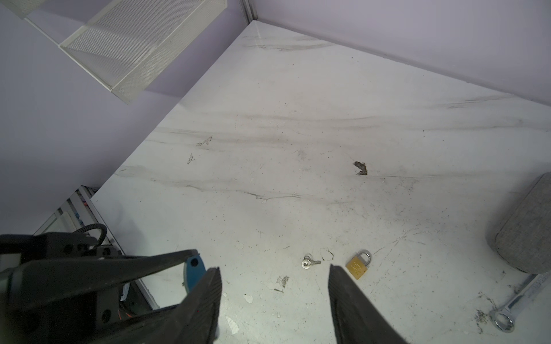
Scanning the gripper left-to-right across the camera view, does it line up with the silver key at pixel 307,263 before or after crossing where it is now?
after
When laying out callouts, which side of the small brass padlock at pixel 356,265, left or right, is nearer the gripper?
left
